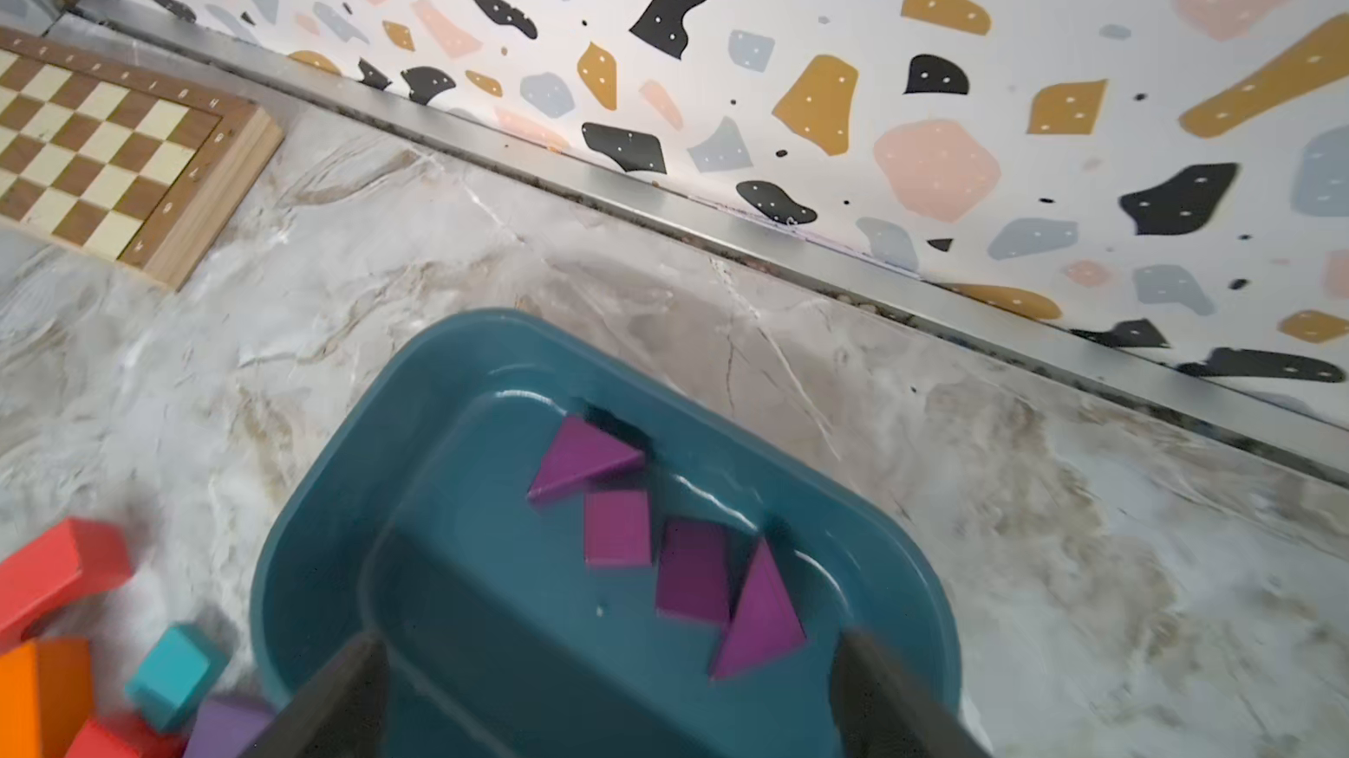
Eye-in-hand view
> How much jaw opening does the pink block at pixel (615, 513) require in cm? No need to be exact. Just the number.
3
> Please report the distance between the lens and the purple brick at pixel (234, 718). In cm, please. No need to be exact. Just the number.
25
